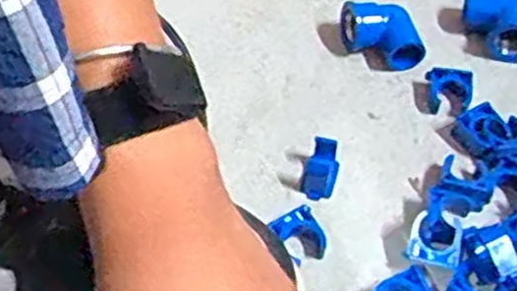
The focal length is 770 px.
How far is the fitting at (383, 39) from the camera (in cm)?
49.6
